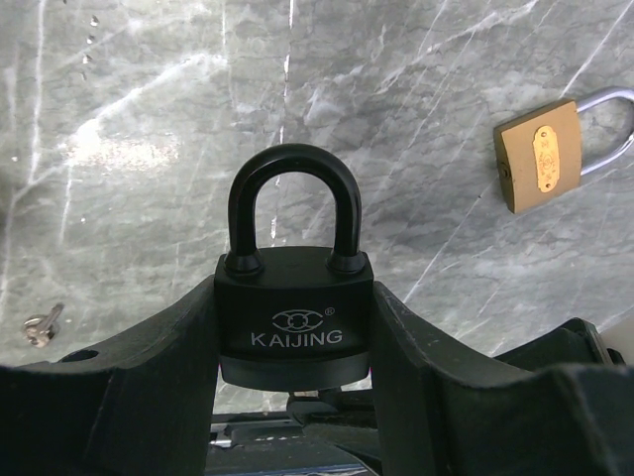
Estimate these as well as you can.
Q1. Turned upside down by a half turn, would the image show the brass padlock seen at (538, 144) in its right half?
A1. No

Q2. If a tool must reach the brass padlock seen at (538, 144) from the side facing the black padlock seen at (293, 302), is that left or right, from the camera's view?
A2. Left

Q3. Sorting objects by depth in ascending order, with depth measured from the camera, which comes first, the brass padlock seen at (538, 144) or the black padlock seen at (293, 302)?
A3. The black padlock

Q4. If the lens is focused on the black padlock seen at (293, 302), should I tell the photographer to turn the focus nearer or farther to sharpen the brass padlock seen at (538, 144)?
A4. Farther

